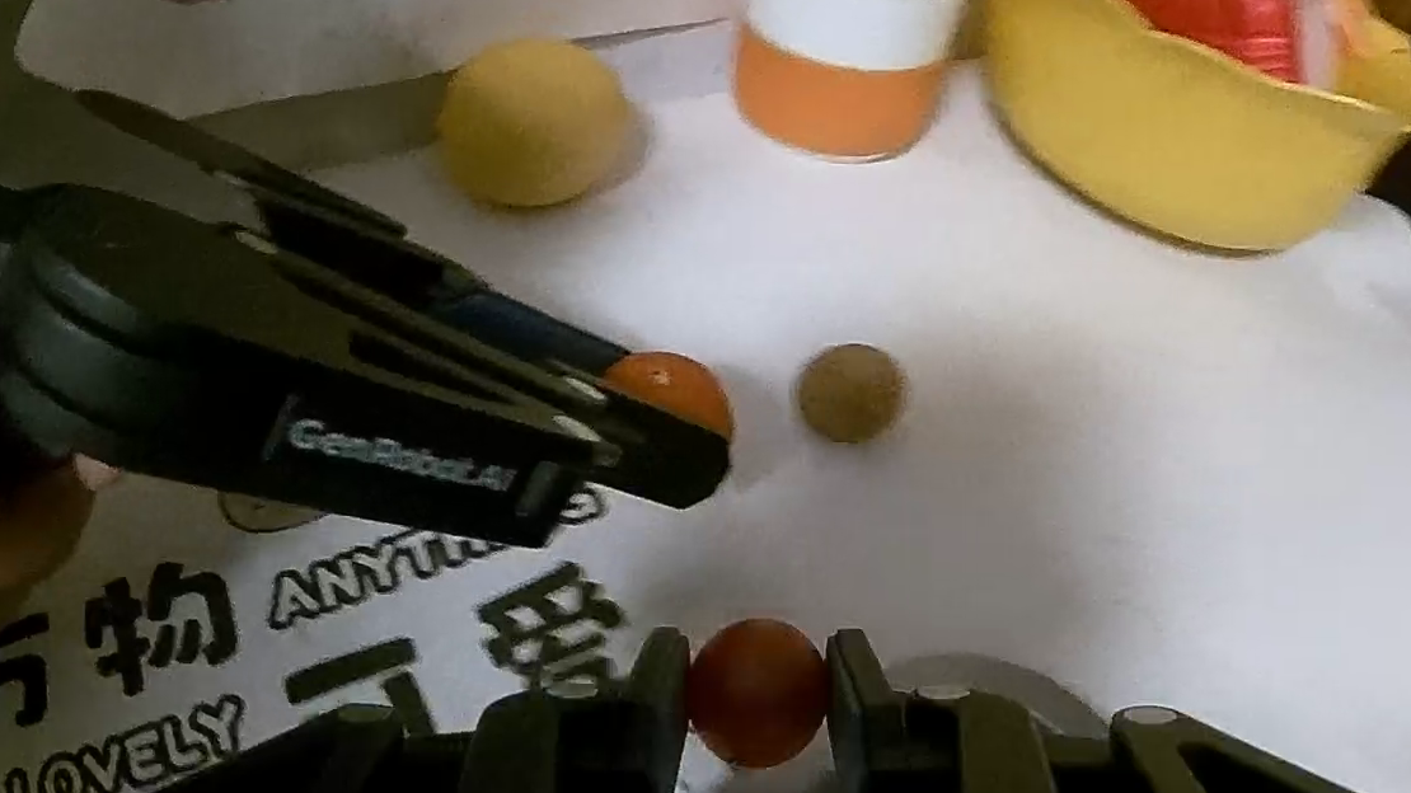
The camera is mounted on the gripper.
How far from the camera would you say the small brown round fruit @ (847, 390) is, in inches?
9.9 in.
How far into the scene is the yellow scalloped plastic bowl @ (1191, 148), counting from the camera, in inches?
11.7 in.
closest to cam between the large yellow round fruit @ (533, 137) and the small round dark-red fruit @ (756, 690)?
The small round dark-red fruit.
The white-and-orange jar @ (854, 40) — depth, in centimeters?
31.0 cm.
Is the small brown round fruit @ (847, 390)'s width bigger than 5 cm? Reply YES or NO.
NO.
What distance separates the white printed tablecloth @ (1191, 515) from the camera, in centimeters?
26.5 cm.
